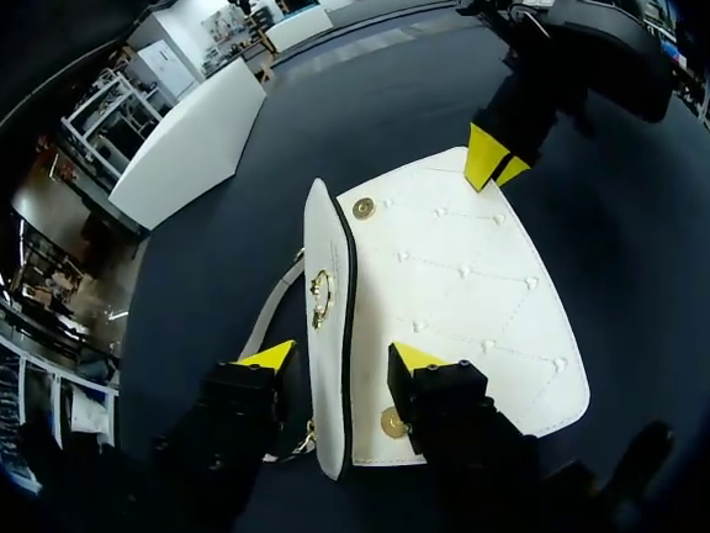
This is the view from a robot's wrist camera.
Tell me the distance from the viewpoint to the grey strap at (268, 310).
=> The scene depth at the grey strap at (268, 310) is 24.6 cm.
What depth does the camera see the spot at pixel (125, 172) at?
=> Relative to the camera, the spot at pixel (125, 172) sits at a depth of 39.7 cm.
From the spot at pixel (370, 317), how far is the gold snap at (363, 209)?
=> The straight-line distance between the spot at pixel (370, 317) and the gold snap at (363, 209) is 9.0 cm.
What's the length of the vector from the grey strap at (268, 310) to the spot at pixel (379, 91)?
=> In the real scene, the grey strap at (268, 310) and the spot at pixel (379, 91) are separated by 38.3 cm, point to point.
